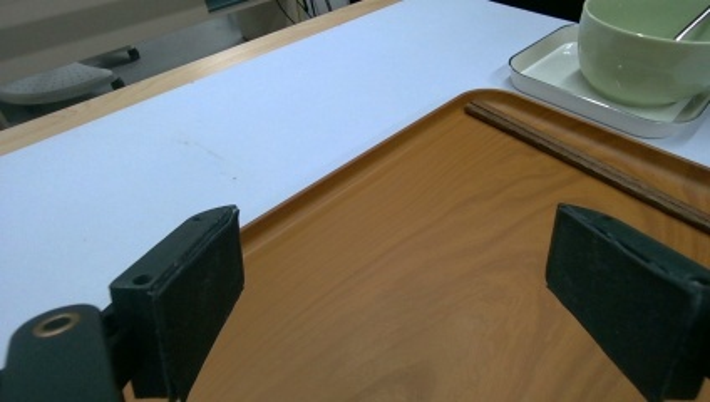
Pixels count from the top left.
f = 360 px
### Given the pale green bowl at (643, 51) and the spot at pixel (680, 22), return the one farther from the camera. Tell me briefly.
The spot at pixel (680, 22) is more distant.

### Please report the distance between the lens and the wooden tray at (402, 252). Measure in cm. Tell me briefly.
Roughly 21.0cm.

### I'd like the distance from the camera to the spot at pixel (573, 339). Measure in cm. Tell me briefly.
Around 16.9cm.

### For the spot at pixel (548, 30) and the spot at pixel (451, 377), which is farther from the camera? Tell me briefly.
The spot at pixel (548, 30) is further.

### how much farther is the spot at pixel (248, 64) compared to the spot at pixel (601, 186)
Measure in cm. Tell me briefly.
Roughly 15.8cm farther from the camera.

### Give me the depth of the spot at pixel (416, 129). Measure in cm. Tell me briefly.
The camera is 28.1cm from the spot at pixel (416, 129).

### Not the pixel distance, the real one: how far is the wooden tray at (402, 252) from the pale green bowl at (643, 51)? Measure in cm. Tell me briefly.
22.8cm

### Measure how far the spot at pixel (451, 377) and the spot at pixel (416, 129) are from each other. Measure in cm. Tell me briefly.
It's about 18.0cm.

